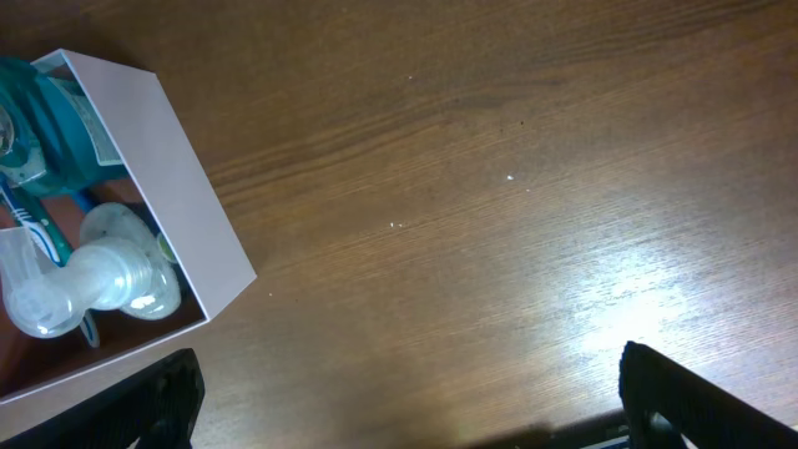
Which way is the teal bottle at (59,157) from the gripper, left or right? Left
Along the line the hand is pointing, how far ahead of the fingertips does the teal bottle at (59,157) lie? 14.9 centimeters
